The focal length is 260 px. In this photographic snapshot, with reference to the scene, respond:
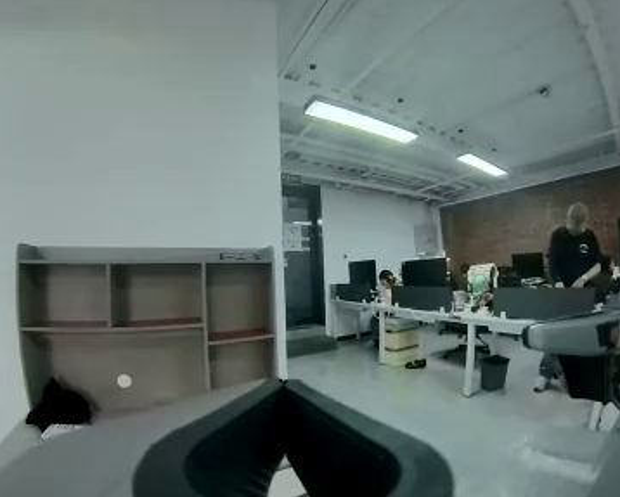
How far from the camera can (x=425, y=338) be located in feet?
13.405

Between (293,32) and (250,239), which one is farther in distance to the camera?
(293,32)

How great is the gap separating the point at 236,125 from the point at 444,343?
4102 millimetres

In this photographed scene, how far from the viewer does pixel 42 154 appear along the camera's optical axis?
64.4 centimetres

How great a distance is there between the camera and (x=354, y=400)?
84.40 inches

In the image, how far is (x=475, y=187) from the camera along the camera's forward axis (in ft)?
15.803

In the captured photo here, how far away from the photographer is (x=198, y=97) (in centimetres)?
96.5

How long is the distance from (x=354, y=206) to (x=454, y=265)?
259.4cm

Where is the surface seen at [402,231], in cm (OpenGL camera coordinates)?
(181.5, 33.8, -503.3)

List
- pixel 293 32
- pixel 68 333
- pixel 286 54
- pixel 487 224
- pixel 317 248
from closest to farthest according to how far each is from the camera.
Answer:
pixel 68 333, pixel 293 32, pixel 286 54, pixel 317 248, pixel 487 224

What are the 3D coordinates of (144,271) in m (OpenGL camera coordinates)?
(-0.586, -0.081, -0.818)

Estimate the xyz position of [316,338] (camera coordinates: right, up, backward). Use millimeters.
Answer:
(101, -1296, -3647)

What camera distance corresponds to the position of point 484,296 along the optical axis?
2.381 meters

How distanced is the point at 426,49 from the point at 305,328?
3615 millimetres

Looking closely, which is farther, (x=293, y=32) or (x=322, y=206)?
(x=322, y=206)

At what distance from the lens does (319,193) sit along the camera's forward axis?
4199mm

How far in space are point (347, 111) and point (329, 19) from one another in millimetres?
672

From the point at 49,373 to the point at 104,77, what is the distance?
3.857 ft

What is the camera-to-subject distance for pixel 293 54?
174.5 centimetres

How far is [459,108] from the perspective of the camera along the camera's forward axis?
2477 mm

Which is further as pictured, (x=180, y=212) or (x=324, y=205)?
(x=324, y=205)

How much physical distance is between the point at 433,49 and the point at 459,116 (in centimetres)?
121.0

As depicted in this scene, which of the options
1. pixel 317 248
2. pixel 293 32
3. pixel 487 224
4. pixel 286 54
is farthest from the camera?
pixel 487 224
